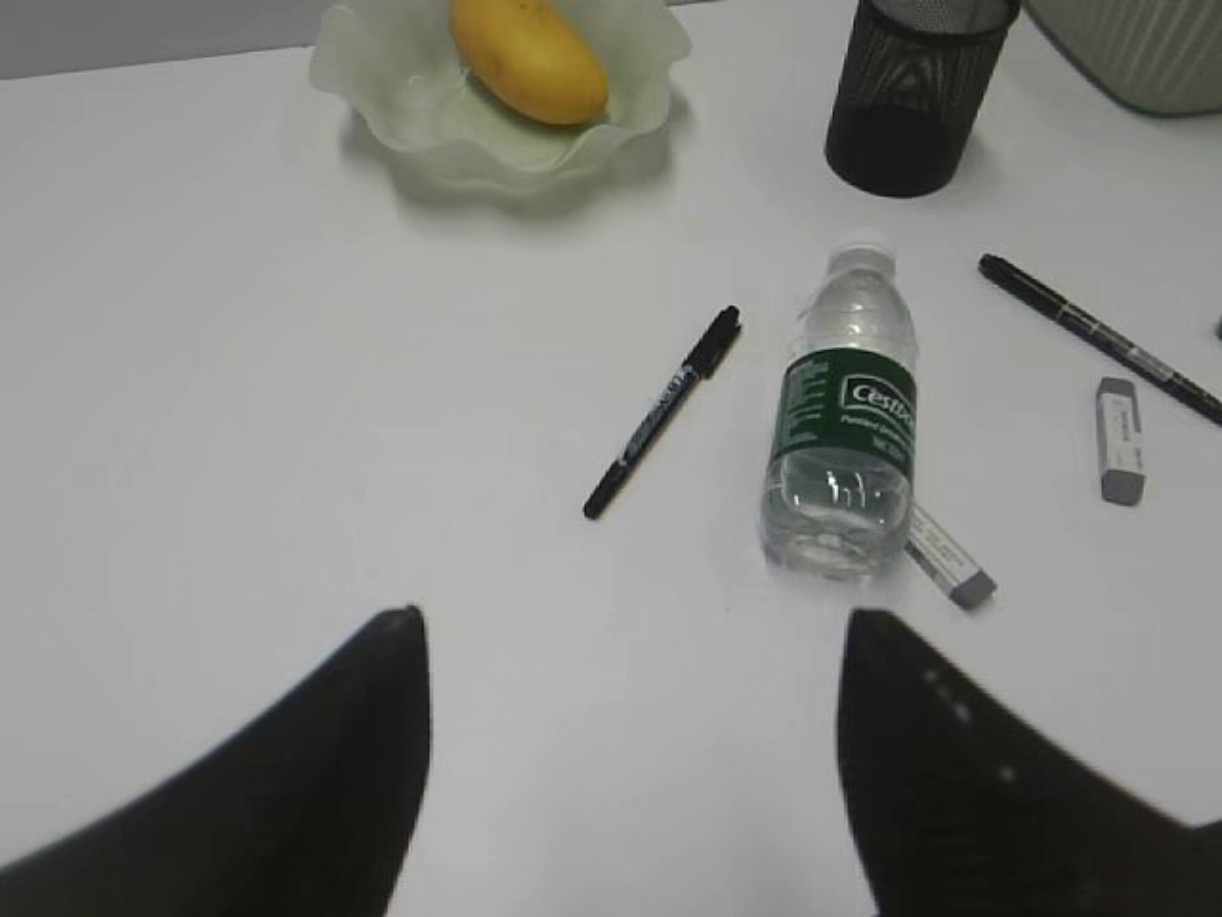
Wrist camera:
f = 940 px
> Someone sees this photo reflected in a mirror. Which half, right or left, should they look at to find the grey-white eraser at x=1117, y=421?
left
> If a divider is placed between the bottle at x=837, y=486 and the grey-white eraser, on which side of it in the image does the grey-white eraser end up, left or right?
right
